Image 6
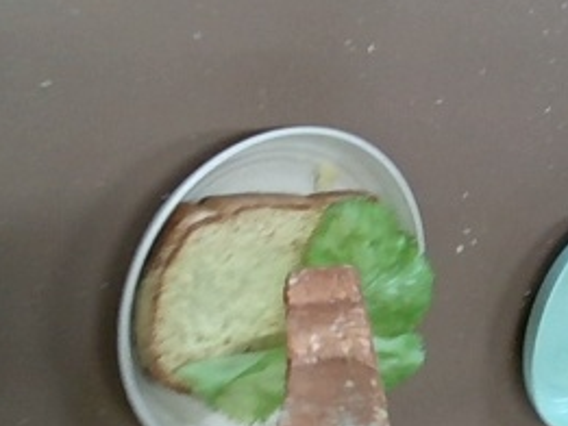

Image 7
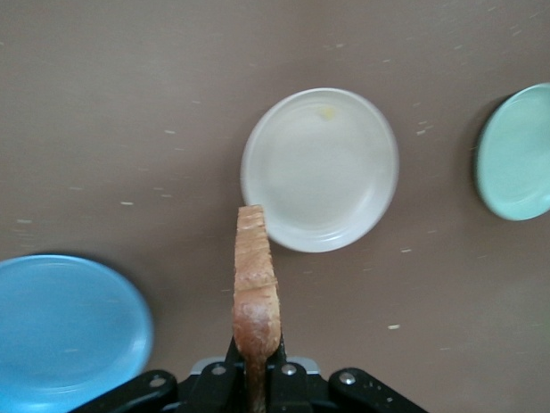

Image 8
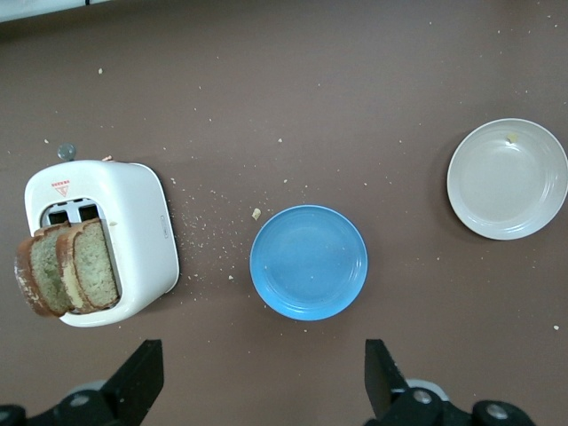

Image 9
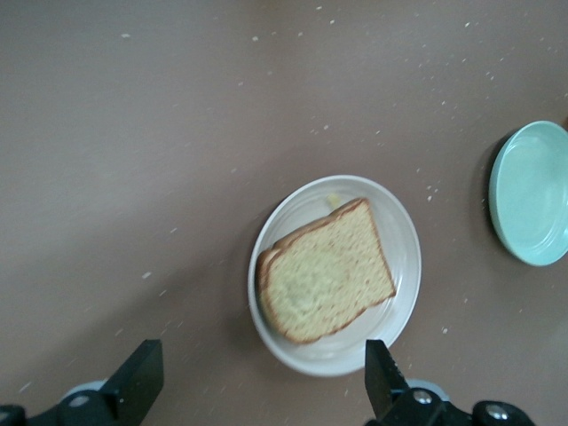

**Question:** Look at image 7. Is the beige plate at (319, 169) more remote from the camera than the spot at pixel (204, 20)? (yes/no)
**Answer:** Yes

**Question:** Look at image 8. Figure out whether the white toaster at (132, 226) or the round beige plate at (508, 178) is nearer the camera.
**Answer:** white toaster

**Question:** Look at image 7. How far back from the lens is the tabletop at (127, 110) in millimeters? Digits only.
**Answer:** 366

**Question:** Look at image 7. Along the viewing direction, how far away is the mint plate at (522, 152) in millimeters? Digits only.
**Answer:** 518

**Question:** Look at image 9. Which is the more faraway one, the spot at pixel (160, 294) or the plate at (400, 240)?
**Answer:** plate at (400, 240)

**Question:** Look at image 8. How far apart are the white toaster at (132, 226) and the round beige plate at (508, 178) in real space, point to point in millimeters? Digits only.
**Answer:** 587

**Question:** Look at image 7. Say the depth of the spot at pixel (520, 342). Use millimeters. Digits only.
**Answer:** 623

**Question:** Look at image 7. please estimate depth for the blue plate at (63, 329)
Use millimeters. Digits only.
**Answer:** 389

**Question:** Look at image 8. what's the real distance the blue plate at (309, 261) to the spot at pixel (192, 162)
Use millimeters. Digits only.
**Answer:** 263

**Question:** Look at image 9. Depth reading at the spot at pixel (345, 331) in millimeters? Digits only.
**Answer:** 363

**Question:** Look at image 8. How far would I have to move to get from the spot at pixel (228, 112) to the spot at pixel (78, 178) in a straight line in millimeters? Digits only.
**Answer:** 256

